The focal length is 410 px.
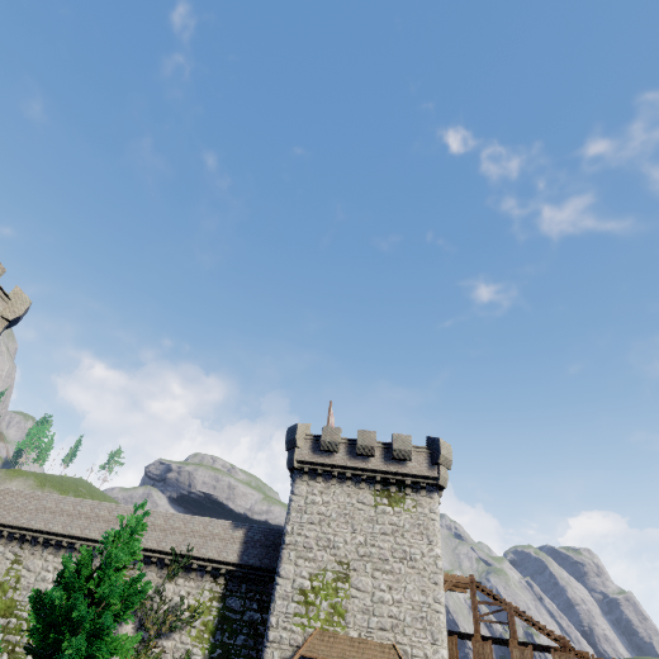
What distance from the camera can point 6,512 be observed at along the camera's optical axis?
2923 cm

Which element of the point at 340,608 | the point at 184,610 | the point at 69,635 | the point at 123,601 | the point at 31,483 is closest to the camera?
the point at 69,635

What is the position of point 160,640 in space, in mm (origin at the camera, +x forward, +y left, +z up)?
(24588, 10661, -19460)

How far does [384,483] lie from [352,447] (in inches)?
125

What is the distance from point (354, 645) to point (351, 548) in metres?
4.85

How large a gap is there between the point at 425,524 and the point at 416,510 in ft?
3.13

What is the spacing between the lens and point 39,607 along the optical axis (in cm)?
949

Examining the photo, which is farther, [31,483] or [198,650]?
[31,483]

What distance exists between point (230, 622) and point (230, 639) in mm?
838

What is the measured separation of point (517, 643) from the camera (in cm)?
2571

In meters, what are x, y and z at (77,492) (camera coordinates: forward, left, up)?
(69.83, 45.57, -29.41)

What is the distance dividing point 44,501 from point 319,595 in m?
22.4

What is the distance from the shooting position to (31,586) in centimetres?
2644

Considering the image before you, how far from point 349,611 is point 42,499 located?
80.3 feet

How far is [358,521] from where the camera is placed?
87.0 feet

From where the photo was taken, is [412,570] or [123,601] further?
[412,570]

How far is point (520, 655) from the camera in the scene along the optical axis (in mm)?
23581

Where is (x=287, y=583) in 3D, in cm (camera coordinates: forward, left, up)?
(2415, 265, -1524)

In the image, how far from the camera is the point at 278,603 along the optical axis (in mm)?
23462

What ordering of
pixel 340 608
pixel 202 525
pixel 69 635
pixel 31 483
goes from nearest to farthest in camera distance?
pixel 69 635
pixel 340 608
pixel 202 525
pixel 31 483

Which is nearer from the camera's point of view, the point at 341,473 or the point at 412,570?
the point at 412,570

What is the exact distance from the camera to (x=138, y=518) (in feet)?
36.8

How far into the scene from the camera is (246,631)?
2495 centimetres
